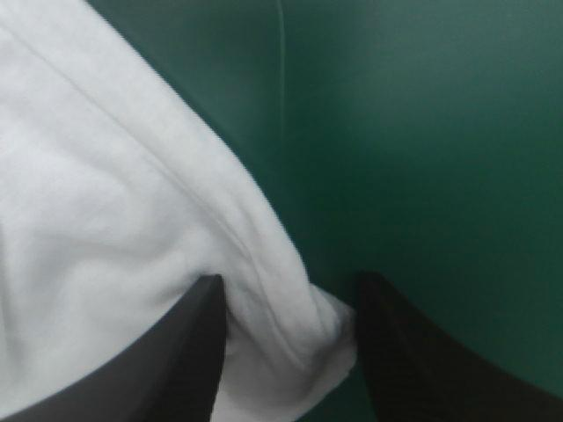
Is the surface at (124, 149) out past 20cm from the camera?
no
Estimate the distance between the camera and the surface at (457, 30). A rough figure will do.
9cm
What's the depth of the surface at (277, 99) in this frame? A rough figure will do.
10cm
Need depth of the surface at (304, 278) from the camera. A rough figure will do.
11cm
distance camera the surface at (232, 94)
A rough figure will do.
10cm
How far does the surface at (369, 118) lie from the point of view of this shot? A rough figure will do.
10cm
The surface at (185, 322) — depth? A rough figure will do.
9cm
